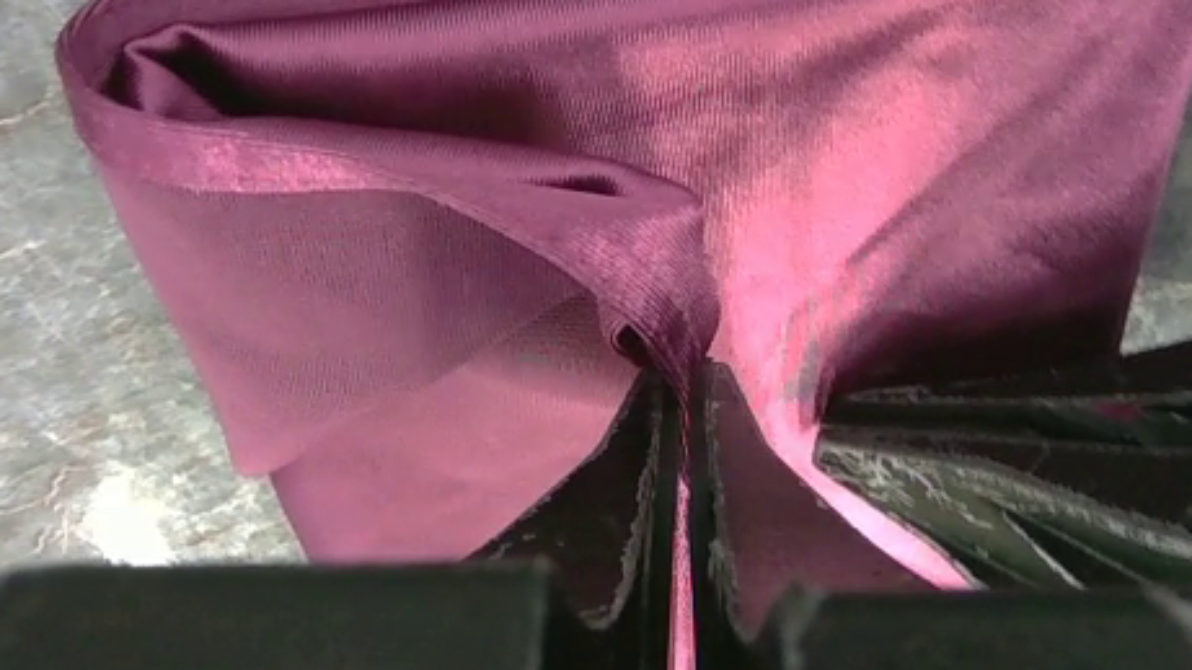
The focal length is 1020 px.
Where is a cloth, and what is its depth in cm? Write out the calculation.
Pixel: (828, 135)
Edges: (159, 296), (1151, 213)
Apparent span = sqrt((1151 - 159)^2 + (296 - 213)^2) = 995 px
Real span ≈ 16.1 cm
Distance from the camera = focal length * real span / apparent span = 1020 * 16.1 / 995 = 16.5 cm
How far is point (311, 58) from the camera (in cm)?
13.3
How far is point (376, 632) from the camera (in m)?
0.033
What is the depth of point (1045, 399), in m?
0.165
